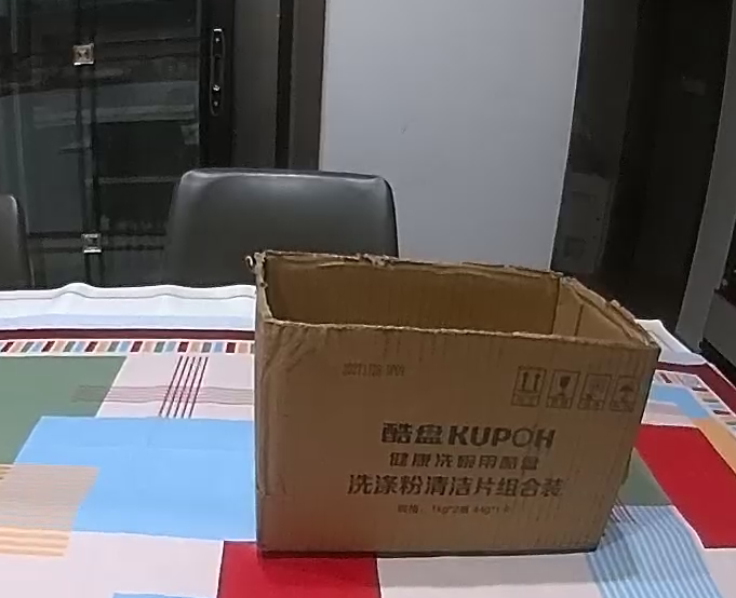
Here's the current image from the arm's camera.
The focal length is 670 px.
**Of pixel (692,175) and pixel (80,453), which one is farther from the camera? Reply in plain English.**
Farther: pixel (692,175)

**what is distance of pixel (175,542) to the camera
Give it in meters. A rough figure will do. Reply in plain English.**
It's about 0.4 metres away.

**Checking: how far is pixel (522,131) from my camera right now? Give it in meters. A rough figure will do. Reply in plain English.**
About 1.5 metres.

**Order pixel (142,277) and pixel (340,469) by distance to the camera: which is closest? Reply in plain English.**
Pixel (340,469) is the nearer one.

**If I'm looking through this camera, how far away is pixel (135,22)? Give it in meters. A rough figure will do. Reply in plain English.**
Close to 1.5 metres.

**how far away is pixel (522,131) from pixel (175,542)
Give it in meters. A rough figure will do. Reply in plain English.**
Looks like 1.4 metres.

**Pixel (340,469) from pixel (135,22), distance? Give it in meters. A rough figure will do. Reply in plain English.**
I get 1.5 metres.

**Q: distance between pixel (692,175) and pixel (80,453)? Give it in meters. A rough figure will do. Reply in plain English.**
I'd say 3.0 metres.

